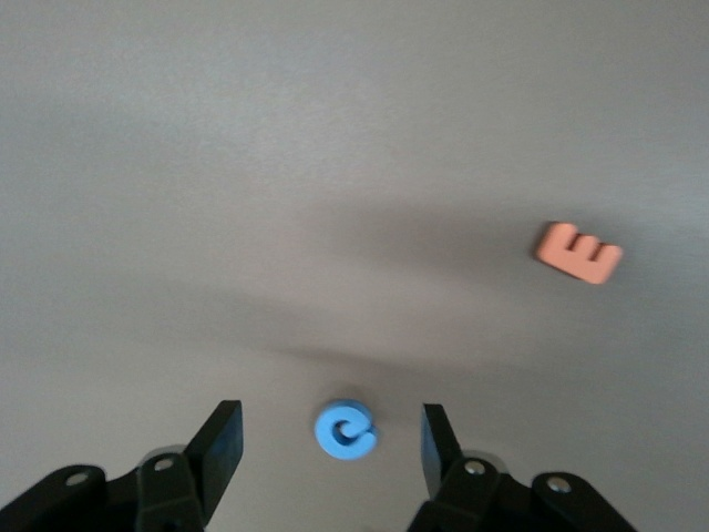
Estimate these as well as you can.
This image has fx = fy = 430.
Q1. i need the depth for the surface at 249,417
[centimetres] Digits only.
A1. 24.5

Q2. Camera-to-surface at 12,346 range, in centimetres? Digits only.
A2. 25.0

Q3. Between the surface at 12,346 and the surface at 435,255, what's the distance, in centimetres? Digits only.
A3. 25.0

Q4. Based on this photo, what's the distance between the surface at 294,231 and the surface at 217,203, in centimetres? Digits only.
A4. 4.2

Q5. Compute the depth of the surface at 435,255 in camera coordinates. [centimetres] Digits only.
A5. 21.6

Q6. Need depth of the surface at 294,231 from the camera. [centimetres] Digits only.
A6. 22.0

Q7. Where along the depth axis is the surface at 572,238, counting from the camera, in centimetres? Digits only.
A7. 20.5

Q8. Range to the surface at 173,19, in centimetres? Digits only.
A8. 20.5

